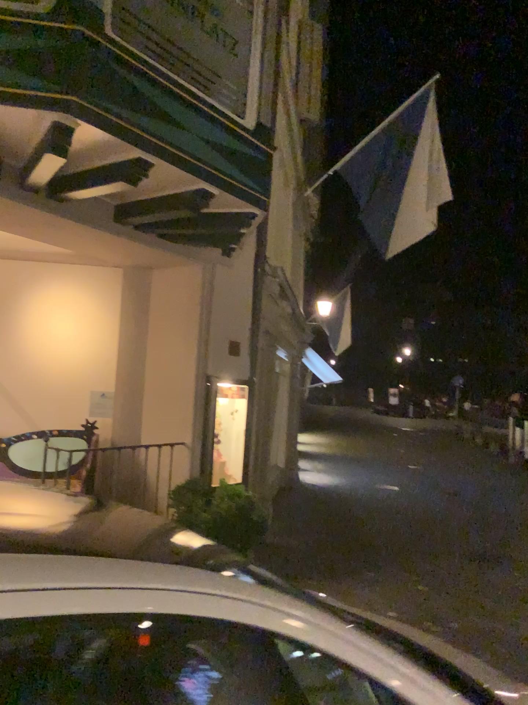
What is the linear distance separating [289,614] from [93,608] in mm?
361

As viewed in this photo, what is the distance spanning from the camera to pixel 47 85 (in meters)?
2.94

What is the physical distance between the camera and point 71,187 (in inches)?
145

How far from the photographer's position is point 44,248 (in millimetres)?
4848

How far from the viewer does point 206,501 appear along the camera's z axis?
4484 millimetres

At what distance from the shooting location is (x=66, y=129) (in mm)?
3059

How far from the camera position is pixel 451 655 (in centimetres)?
192

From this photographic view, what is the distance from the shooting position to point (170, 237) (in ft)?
15.2

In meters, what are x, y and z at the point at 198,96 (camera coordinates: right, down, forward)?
(-0.41, -1.57, 3.70)

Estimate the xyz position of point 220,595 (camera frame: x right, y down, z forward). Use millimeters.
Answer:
(-74, 432, 1013)

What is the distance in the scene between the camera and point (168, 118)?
11.4ft

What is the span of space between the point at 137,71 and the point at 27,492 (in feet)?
8.71

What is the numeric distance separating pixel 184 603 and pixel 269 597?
7.9 inches

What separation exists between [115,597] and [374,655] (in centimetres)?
50

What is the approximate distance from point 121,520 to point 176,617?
28cm

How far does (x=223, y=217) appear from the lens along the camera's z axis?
4344mm

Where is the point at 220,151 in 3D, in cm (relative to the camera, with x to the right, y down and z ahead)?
(-29, -128, 389)
